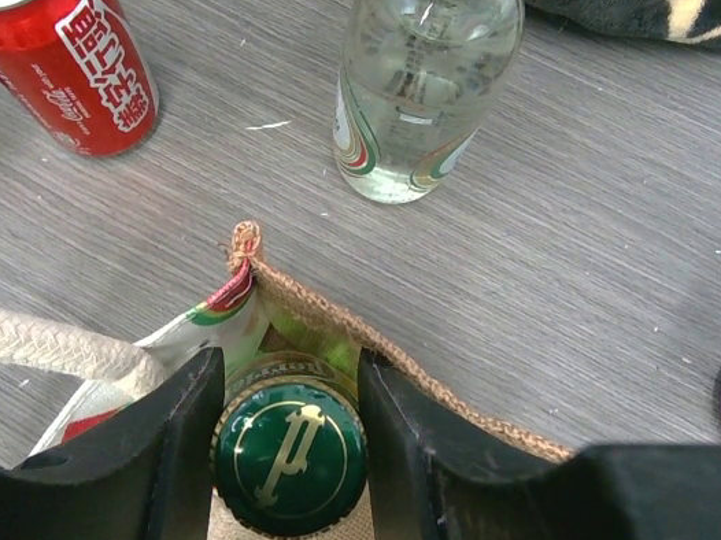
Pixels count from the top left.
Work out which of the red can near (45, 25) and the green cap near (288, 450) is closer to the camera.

the green cap

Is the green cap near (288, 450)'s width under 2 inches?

yes

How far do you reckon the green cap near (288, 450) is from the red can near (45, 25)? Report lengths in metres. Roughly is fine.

0.18 metres

